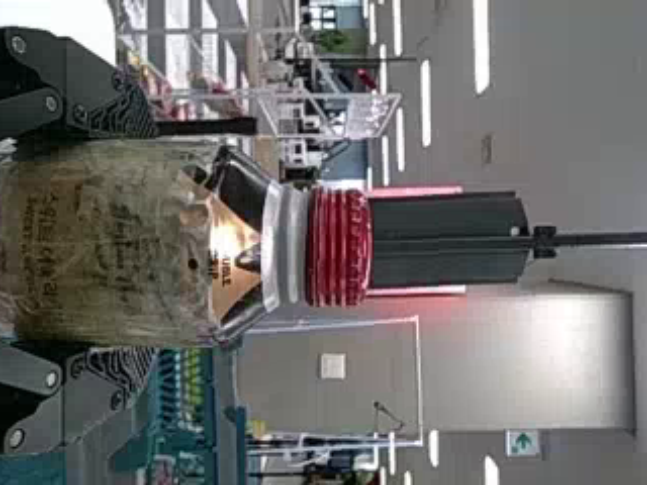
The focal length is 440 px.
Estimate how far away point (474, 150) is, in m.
4.476
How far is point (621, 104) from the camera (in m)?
2.420
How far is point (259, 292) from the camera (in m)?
0.135
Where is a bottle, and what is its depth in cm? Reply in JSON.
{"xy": [134, 241], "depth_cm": 12.4}
